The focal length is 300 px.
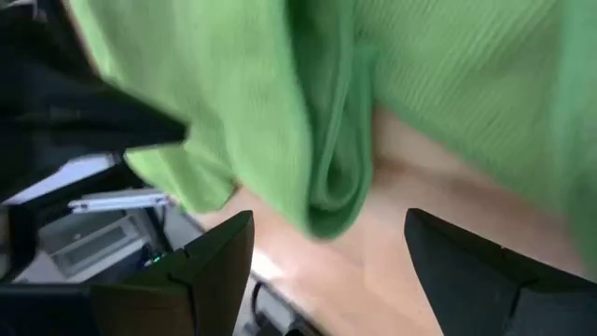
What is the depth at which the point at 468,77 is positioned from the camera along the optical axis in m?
0.09

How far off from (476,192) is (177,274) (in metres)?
0.10

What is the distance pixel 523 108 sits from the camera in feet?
0.27

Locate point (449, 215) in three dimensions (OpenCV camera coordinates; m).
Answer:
(0.058, 0.017, 0.116)

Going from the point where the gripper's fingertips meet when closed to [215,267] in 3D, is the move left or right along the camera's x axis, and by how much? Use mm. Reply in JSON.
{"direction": "left", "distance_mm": 30}

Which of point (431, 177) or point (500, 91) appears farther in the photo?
point (431, 177)

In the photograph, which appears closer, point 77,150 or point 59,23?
point 77,150

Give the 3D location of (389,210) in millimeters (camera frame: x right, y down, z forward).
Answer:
(41, 18, 137)

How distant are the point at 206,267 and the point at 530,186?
0.10 m

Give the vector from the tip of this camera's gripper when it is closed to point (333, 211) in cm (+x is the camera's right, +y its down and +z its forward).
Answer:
(0.4, -0.1, 1.9)

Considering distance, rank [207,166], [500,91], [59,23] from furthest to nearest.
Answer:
[59,23] → [207,166] → [500,91]

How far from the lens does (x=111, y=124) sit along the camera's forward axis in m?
0.13

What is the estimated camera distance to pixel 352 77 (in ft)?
0.36

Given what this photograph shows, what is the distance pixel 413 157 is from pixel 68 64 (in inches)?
5.87

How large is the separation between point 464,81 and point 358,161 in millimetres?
47

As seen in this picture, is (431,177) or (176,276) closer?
(176,276)

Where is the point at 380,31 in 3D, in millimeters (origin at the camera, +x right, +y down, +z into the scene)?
(27, -46, 100)

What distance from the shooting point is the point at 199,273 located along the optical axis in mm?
62

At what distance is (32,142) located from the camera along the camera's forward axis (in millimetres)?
119

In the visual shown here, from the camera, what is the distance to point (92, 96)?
0.12m

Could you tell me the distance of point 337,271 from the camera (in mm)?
194

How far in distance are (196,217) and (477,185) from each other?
34.2 cm

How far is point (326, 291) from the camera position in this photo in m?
0.22

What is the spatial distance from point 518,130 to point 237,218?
88 millimetres

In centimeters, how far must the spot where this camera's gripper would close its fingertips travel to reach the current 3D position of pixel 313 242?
9.5

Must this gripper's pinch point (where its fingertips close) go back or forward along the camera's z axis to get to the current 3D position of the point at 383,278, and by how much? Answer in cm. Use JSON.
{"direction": "forward", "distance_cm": 5.4}

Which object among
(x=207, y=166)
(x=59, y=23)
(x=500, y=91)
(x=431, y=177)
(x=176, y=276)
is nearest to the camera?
(x=176, y=276)
